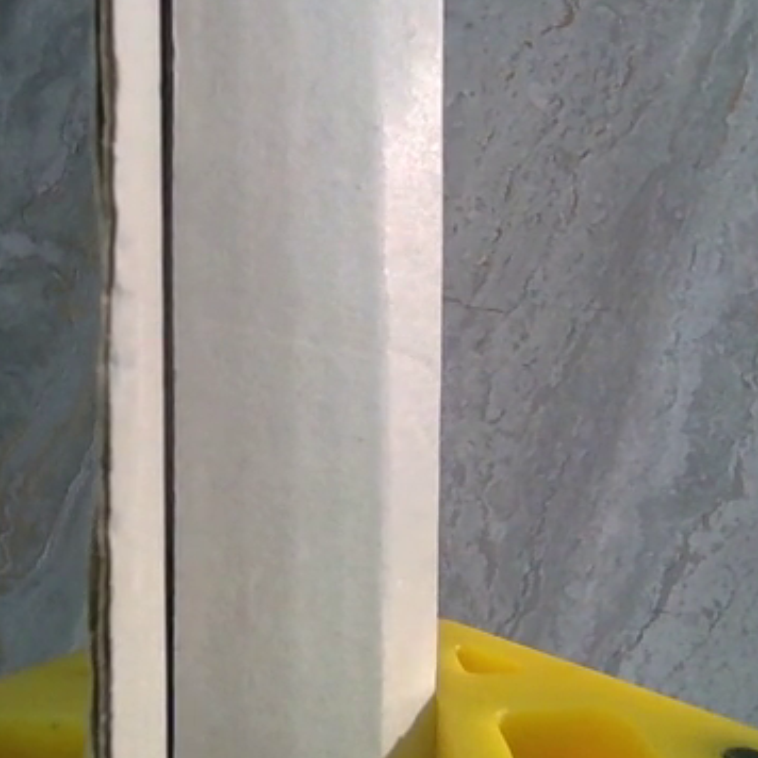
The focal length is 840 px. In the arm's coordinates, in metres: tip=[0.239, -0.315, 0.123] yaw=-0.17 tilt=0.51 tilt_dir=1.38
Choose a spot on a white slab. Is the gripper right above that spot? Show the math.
White slab: at (305, 216)
Spot straight below the gripper: (292, 671)
Error right in the image ≈ 0.001 m
Error up in the image ≈ 0.045 m
Image right, in the arm's axes = (cos(yaw), sin(yaw)) = (cos(-0.17), sin(-0.17)) = (0.986, -0.169)
Image up, in the arm's axes = (-sin(yaw), cos(yaw)) = (0.169, 0.986)
Move = error right × image right + error up × image up = 0.001 × (0.986, -0.169) + 0.045 × (0.169, 0.986) = (0.009, 0.044) m
New position = tip + move = (0.239, -0.315) + (0.009, 0.044) = (0.248, -0.271) m
Length of the move = √(0.009² + 0.044²) = 0.045 m
Lined up (within 0.02 m)? 0.045 ≥ 0.02, so no
